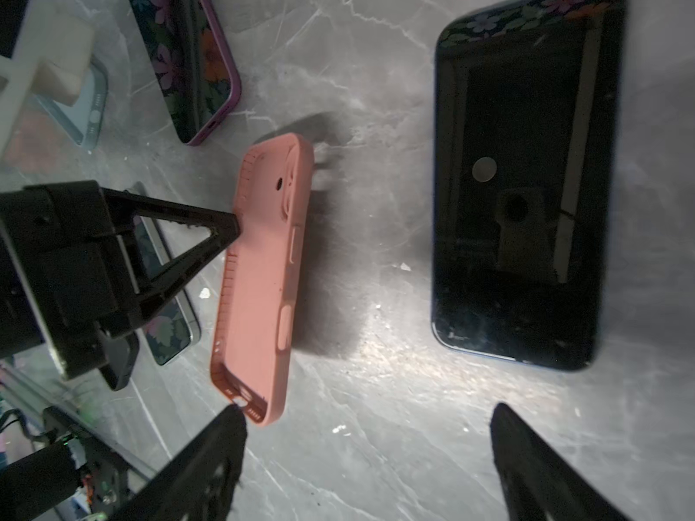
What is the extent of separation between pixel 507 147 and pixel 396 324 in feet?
0.339

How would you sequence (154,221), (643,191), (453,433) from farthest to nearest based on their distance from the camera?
(154,221) → (453,433) → (643,191)

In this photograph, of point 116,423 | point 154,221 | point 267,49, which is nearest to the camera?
point 267,49

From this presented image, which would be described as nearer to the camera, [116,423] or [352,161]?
[352,161]

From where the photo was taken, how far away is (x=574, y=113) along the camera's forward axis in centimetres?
11.5

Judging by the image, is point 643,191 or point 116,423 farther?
point 116,423

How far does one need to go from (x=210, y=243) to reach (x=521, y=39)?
0.606 ft

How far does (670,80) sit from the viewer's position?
105mm

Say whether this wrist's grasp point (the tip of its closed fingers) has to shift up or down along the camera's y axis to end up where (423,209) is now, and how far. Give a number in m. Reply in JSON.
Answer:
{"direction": "up", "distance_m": 0.074}

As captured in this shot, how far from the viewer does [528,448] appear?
7.3 cm

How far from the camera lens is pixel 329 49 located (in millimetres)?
173

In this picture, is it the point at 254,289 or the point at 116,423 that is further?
the point at 116,423

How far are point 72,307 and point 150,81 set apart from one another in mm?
230

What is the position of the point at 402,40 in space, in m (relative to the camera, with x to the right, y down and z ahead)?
(0.030, -0.111, 0.152)

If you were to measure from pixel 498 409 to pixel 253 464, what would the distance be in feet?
0.756

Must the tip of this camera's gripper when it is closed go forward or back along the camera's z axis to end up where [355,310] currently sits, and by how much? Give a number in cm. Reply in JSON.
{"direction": "forward", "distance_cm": 8.8}

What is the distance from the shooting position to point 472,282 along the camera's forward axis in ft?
0.466

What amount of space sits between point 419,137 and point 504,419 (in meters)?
0.126

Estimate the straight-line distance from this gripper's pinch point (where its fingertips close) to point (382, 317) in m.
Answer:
0.083

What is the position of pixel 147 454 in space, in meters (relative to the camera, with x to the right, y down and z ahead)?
(-0.218, 0.198, 0.338)

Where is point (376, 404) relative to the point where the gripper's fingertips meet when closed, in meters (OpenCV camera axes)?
(0.015, 0.036, 0.088)

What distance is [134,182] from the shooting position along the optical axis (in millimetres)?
290

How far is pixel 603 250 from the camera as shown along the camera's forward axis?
115mm

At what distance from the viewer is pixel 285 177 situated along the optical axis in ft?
0.542

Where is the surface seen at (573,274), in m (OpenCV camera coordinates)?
(0.097, 0.005, 0.121)

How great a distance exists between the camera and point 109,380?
338 mm

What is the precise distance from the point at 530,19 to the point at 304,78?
0.406 feet
